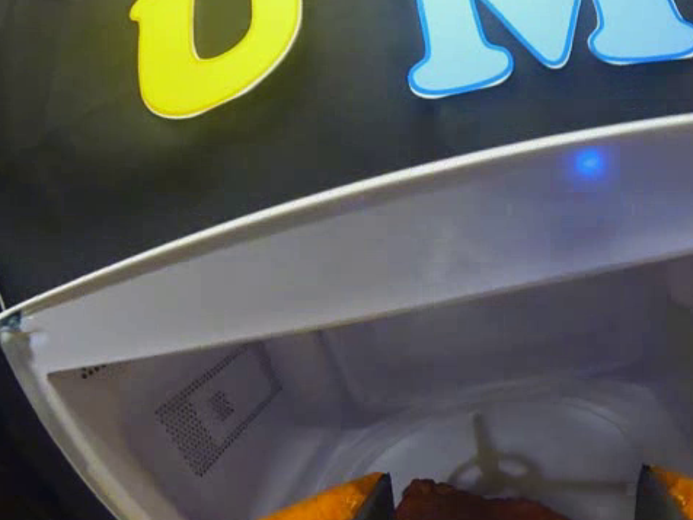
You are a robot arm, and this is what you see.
Tell me the distance from the camera to the point at (171, 225). (in m) -> 0.607m
What is the distance between the camera and the point at (495, 70)? (in m) -> 0.464m
From where this photo was taken, how far away is the point at (173, 82)? (in m) -> 0.591m
the depth at the point at (303, 2)? (in m) -> 0.523m
Could you tell me how far apart the point at (171, 225) and the point at (536, 382) really are? (in m) -> 0.503m
is the point at (286, 117) behind the point at (536, 382) depth-wise
Answer yes or no. -> Yes
Estimate the camera's range to the point at (623, 10). (in m) -> 0.398m
